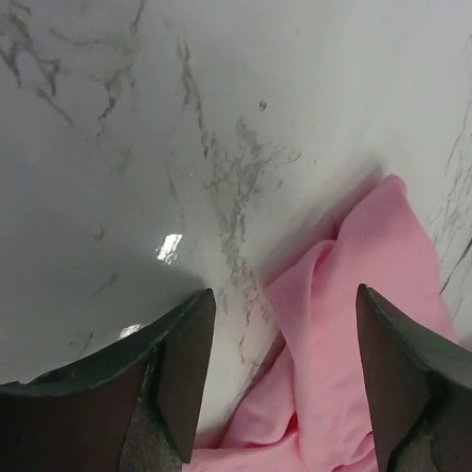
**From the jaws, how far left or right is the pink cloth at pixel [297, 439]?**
right 0.008 m

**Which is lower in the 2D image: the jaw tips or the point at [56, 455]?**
the point at [56, 455]

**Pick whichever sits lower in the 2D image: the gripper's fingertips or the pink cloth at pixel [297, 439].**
the pink cloth at pixel [297, 439]

